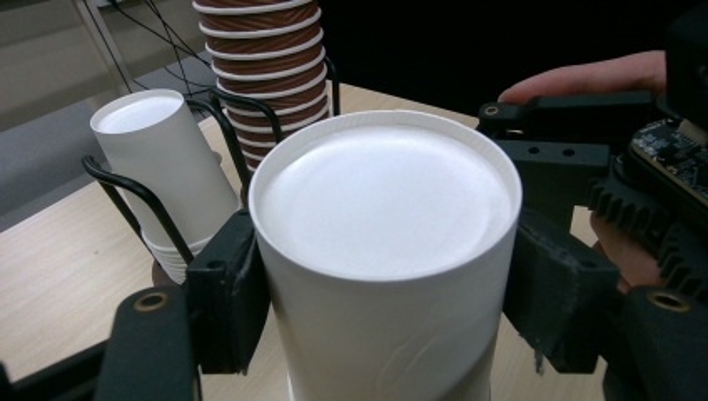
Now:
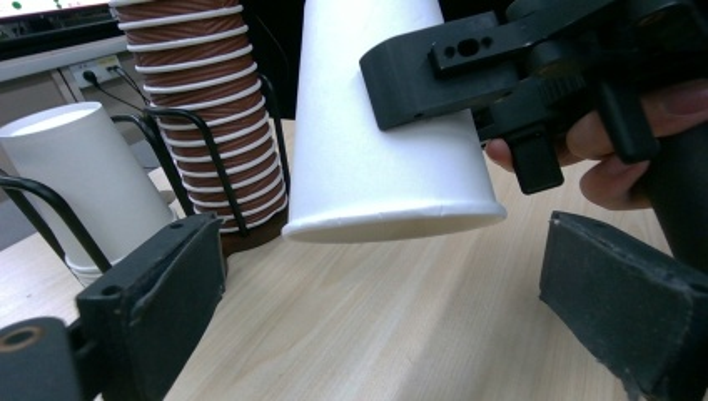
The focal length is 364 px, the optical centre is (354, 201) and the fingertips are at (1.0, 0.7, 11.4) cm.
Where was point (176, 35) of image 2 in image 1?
[255, 25]
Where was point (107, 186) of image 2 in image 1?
[188, 178]
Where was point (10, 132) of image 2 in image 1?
[106, 127]
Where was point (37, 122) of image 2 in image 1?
[126, 115]
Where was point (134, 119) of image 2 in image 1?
[206, 106]
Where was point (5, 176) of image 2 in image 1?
[101, 171]
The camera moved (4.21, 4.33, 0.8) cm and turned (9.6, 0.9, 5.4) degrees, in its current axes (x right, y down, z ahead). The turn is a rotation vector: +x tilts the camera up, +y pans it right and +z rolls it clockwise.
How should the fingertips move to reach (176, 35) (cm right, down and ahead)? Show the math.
In image 1: (255, 25)
Lens distortion: small
Corrected for the turn = (255, 25) rotated by (-9.6, -0.9, -5.4) degrees = (243, 104)
Parallax in y = 104 - 35 = 69 px
Pixels from centre = 104 - 201 = -97 px
Depth = (focal length × move down - pixels from centre × move ahead) / parallax = (364 × 4.33 - (-97) × 0.8) / 69 = (1576.12 - (-77.6)) / 69 = 1653.72 / 69 = 24.0 cm
Right of the camera ≈ -11.9 cm
Down from the camera ≈ -11.1 cm
From the fingertips = (right, down, depth) - fingertips = (-11.9, -11.1, 24.0) - (1.0, 0.7, 11.4) = (-12.9, -11.8, 12.6) cm
Would the fingertips close on that exact spot? no
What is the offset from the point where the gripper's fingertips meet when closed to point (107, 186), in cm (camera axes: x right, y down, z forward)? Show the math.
In image 1: (188, 178)
Lens distortion: small
Corrected for the turn = (188, 178) rotated by (-9.6, -0.9, -5.4) degrees = (181, 255)
Parallax in x = 181 - 107 = 74 px
Pixels from centre = 181 - 354 = -173 px
Depth = (focal length × move right - pixels from centre × move ahead) / parallax = (364 × 4.21 - (-173) × 0.8) / 74 = (1532.44 - (-138.4)) / 74 = 1670.84 / 74 = 22.6 cm
Right of the camera ≈ -15.5 cm
Down from the camera ≈ -0.9 cm
From the fingertips = (right, down, depth) - fingertips = (-15.5, -0.9, 22.6) - (1.0, 0.7, 11.4) = (-16.5, -1.6, 11.2) cm
Would the fingertips close on that exact spot? no
